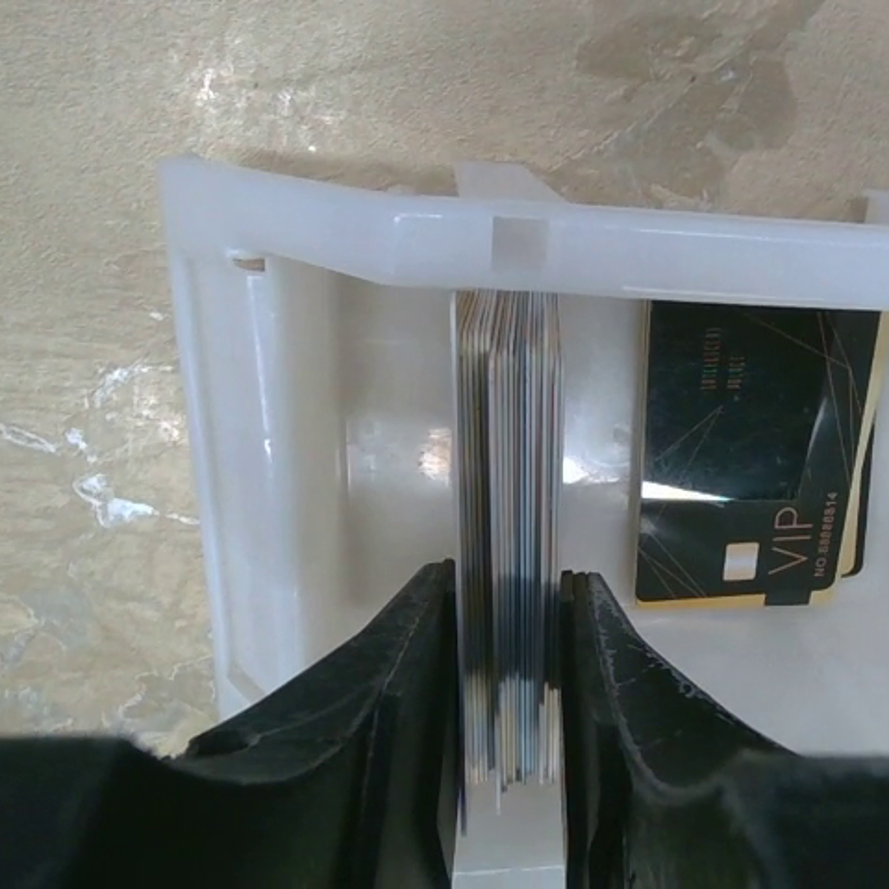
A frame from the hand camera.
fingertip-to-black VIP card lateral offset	Right 0.055 m
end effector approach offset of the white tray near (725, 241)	0.008 m
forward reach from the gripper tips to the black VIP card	0.046 m
